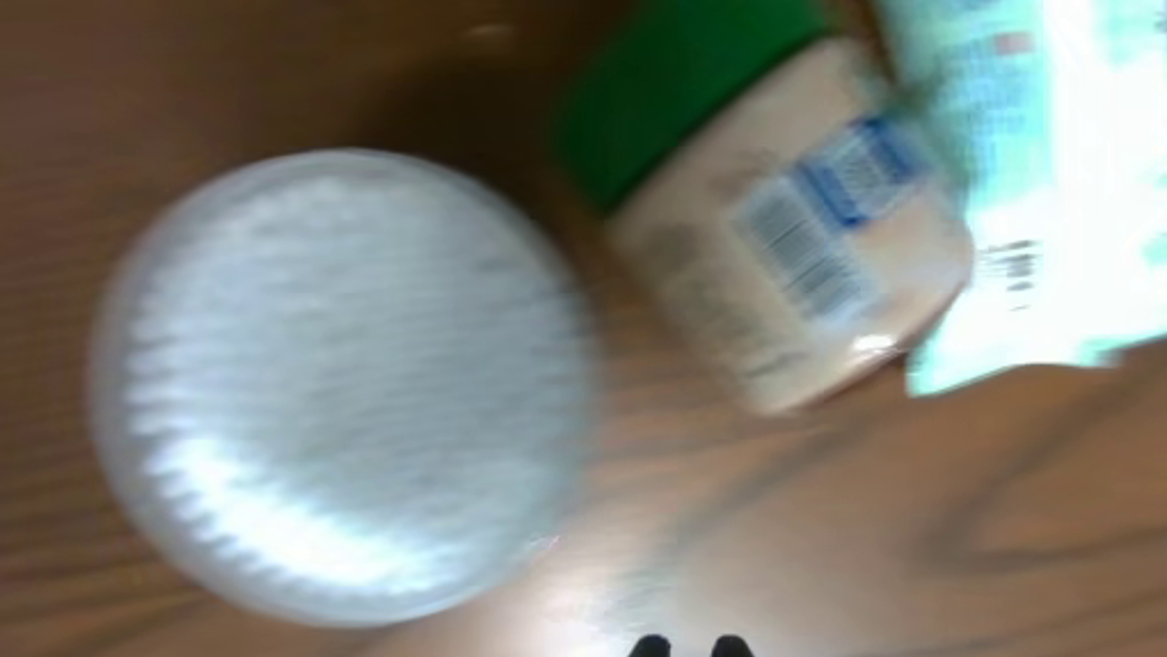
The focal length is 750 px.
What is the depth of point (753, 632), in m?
0.223
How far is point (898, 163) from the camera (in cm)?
14.5
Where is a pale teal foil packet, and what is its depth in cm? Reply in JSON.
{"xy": [1046, 81], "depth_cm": 17.9}
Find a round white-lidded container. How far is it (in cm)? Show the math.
Pixel: (344, 378)
Edge pixels: (342, 152), (342, 626)
Size in the image = 626 − 152 = 474 px
Physical size ≈ 7.8 cm
Depth = focal length × physical size ÷ size in the image = 750 × 7.8 ÷ 474 = 12.3 cm
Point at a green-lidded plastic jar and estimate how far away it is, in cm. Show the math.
Pixel: (747, 163)
Edge pixels: (632, 267), (883, 104)
Size in the image = √((883 − 632)² + (267 − 104)²) = 299 px
Physical size ≈ 5.9 cm
Depth = focal length × physical size ÷ size in the image = 750 × 5.9 ÷ 299 = 14.8 cm
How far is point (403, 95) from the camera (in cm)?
19.4
